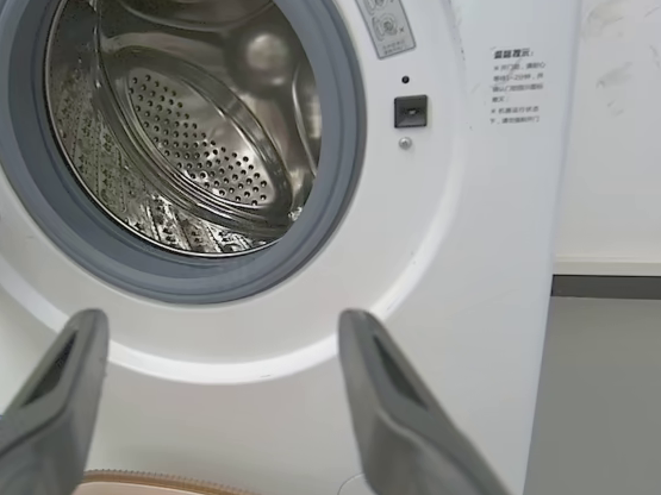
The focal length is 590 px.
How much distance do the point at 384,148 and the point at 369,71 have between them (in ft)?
0.181

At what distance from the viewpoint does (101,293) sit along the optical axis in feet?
1.850

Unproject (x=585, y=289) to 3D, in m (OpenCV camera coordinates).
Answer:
(0.431, 0.076, 1.113)

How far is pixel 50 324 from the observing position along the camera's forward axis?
1.879 feet

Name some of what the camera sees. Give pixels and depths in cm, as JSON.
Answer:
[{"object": "perforated steel drum", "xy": [181, 121], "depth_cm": 85.4}]

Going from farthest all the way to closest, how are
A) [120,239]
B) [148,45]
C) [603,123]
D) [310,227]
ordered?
[603,123]
[148,45]
[120,239]
[310,227]

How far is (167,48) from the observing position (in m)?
0.821

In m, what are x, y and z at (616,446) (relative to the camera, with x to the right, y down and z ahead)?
(0.353, 0.252, 0.794)

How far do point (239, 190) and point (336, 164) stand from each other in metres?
0.445

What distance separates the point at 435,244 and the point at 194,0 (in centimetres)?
51.9

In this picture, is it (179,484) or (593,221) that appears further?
(593,221)

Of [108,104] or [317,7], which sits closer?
[317,7]

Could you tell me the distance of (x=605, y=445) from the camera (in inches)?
31.42

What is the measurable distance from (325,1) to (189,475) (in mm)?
497

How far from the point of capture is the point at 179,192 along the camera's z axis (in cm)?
86.2

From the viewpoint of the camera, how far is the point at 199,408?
1.903 feet

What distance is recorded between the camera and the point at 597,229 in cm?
106.5

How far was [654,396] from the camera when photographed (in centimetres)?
87.8
